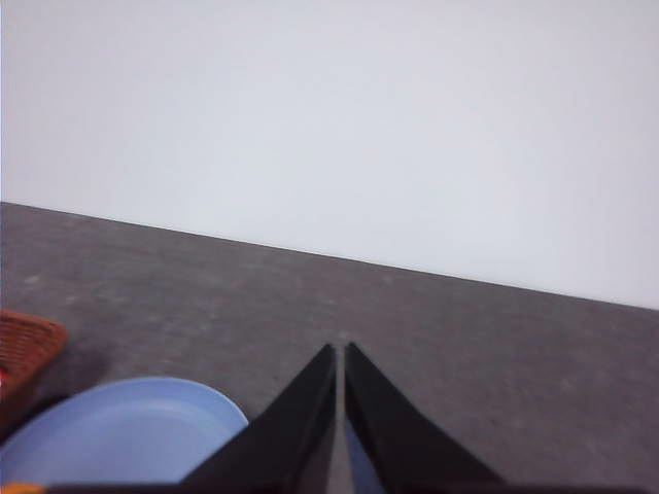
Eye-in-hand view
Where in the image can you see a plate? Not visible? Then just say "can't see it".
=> [125, 433]
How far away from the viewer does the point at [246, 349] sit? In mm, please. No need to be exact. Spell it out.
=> five hundred forty millimetres
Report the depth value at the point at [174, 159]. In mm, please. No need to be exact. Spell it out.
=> seven hundred fifty-three millimetres
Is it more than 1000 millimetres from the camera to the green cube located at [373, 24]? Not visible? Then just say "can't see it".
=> can't see it
